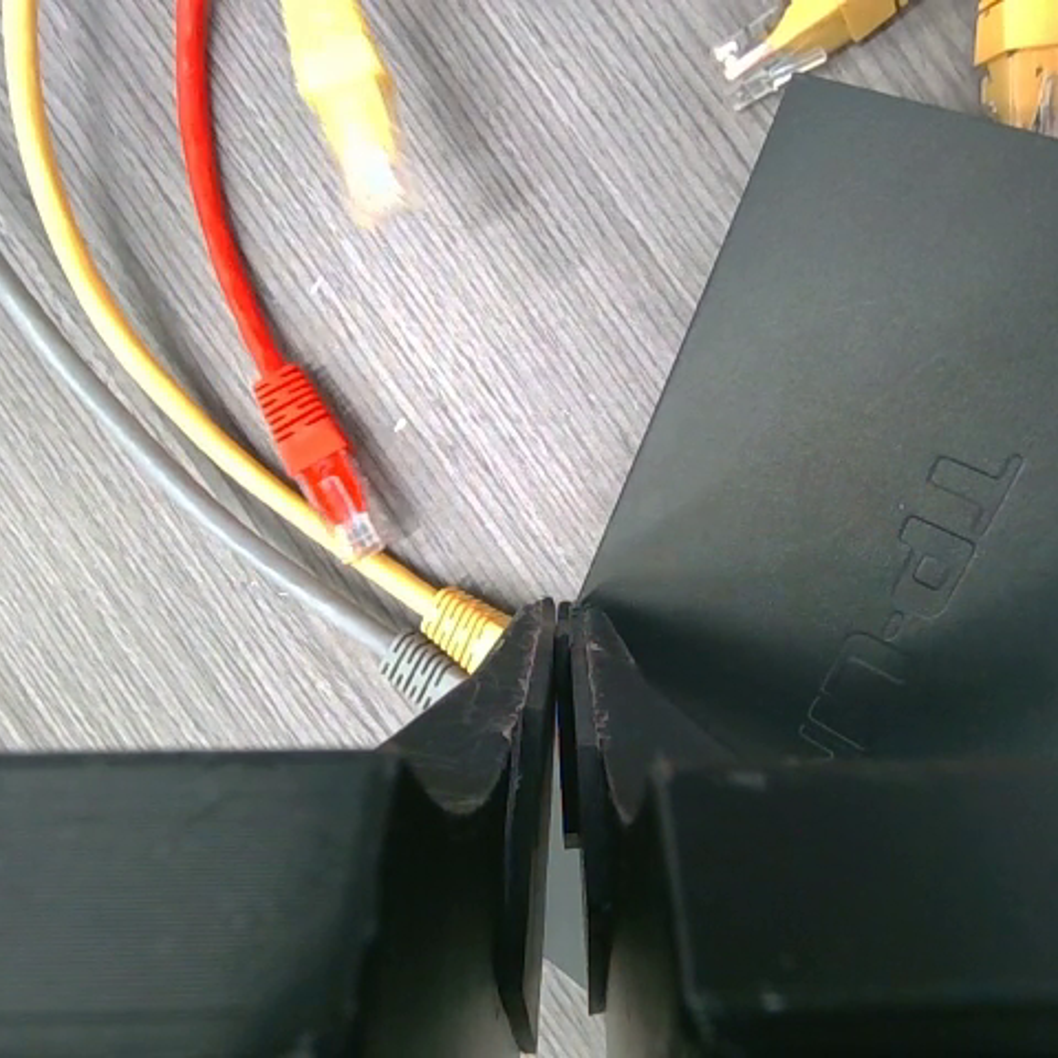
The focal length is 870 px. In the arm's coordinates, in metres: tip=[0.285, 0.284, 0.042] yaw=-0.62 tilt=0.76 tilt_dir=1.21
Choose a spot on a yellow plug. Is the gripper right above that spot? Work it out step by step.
Yellow plug: at (1026, 54)
Spot straight below the gripper: (597, 594)
Offset right in the picture ~ 0.072 m
Offset up in the picture ~ 0.096 m
Picture right, in the arm's axes = (cos(yaw), sin(yaw)) = (cos(-0.62), sin(-0.62)) = (0.814, -0.581)
Picture up, in the arm's axes = (-sin(yaw), cos(yaw)) = (0.581, 0.814)
Move = offset right * picture right + offset up * picture up = 0.072 * (0.814, -0.581) + 0.096 * (0.581, 0.814) = (0.114, 0.036) m
Goal = tip + move = (0.285, 0.284) + (0.114, 0.036) = (0.399, 0.320) m
Length of the move = sqrt(0.114**2 + 0.036**2) = 0.120 m
Lined up (within 0.02 m)? 0.120 >= 0.02, so no
